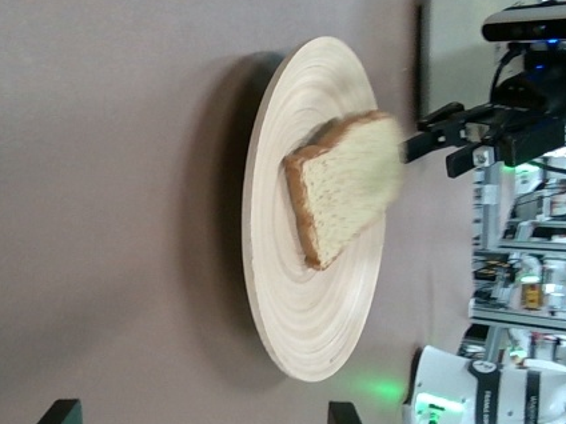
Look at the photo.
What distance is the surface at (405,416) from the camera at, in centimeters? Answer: 95.1 cm
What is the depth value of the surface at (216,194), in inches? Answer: 15.1 in
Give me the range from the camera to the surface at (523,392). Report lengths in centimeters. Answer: 91.4 cm
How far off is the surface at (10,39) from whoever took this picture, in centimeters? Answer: 23.1 cm
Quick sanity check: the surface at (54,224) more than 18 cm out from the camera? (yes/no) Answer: Yes
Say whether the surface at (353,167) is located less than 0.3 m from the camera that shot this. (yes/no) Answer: No
